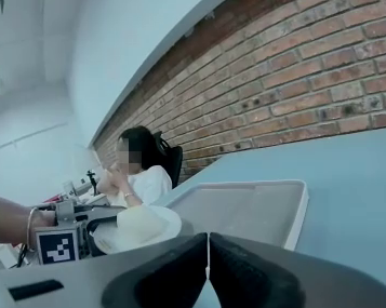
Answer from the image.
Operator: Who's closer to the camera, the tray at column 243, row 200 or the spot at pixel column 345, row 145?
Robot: The tray at column 243, row 200
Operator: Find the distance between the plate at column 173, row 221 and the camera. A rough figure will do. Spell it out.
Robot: Twelve inches
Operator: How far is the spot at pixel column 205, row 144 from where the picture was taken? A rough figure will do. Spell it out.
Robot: Thirty-eight inches
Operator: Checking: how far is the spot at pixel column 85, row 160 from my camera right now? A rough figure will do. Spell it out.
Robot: One hundred twenty-five inches
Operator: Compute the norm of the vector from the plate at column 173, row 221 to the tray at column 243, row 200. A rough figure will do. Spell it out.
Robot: Six inches
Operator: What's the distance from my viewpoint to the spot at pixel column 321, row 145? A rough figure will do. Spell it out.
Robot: Eighteen inches
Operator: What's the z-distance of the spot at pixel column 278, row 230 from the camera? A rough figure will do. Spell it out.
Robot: Eight inches
